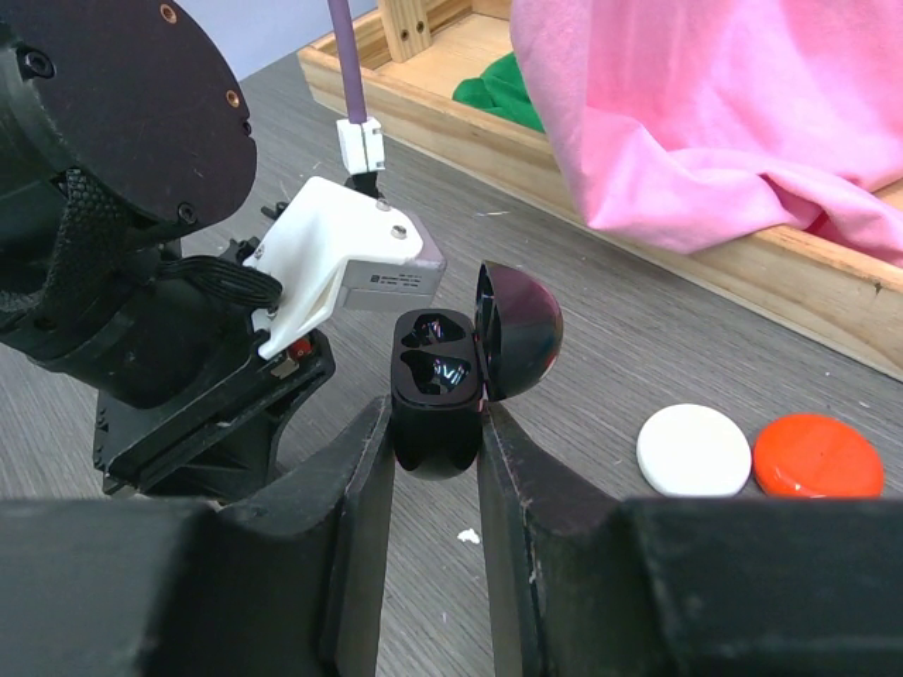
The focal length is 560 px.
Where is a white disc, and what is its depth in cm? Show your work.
Location: (694, 452)
Edges: (637, 449), (749, 449)
Size in the image = 749 - 637 = 112 px
Physical size ≈ 4.8 cm
Depth = focal length · physical size / size in the image = 560 · 4.8 / 112 = 24.0 cm
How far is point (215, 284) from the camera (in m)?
0.196
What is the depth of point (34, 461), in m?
0.342
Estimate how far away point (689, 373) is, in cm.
29.8
